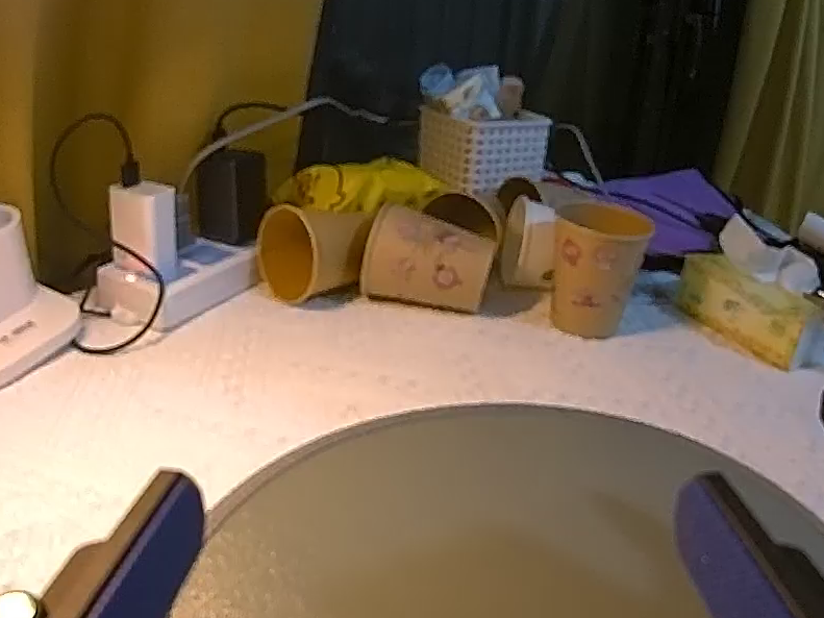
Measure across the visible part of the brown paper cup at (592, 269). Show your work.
Physical size ~ 5.7 cm
Opposite edges: (554, 262), (635, 277)
Apparent size = sqrt((635 - 554)**2 + (277 - 262)**2) = 82 px
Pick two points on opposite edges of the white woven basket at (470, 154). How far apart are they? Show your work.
Physical size ~ 12.2 cm
Opposite edges: (418, 149), (545, 153)
Apparent size = sqrt((545 - 418)**2 + (153 - 149)**2) = 127 px
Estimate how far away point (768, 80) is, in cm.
101.7
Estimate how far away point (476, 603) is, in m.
0.23
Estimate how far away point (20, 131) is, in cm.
33.4
